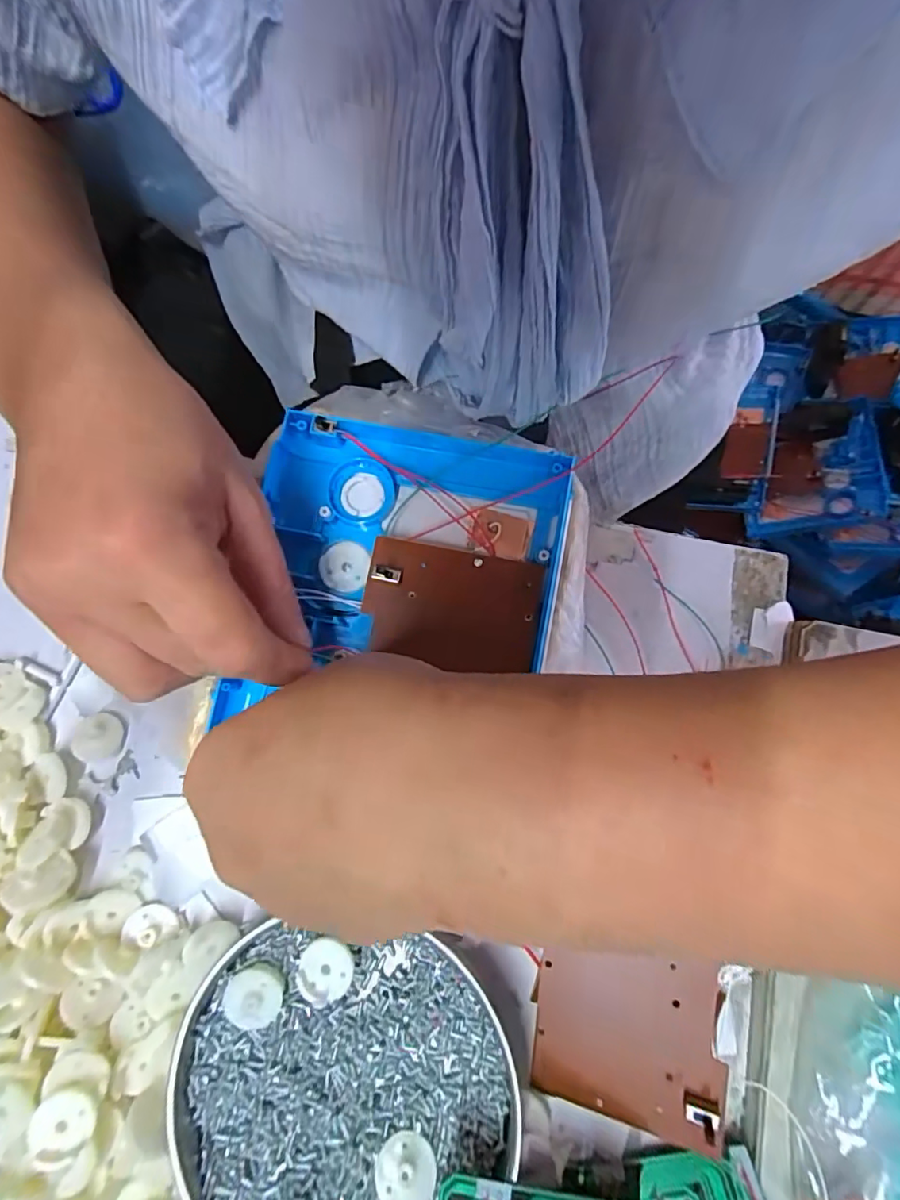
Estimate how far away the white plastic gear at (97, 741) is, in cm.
25.9
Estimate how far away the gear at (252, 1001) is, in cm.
21.9
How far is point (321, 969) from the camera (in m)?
0.221
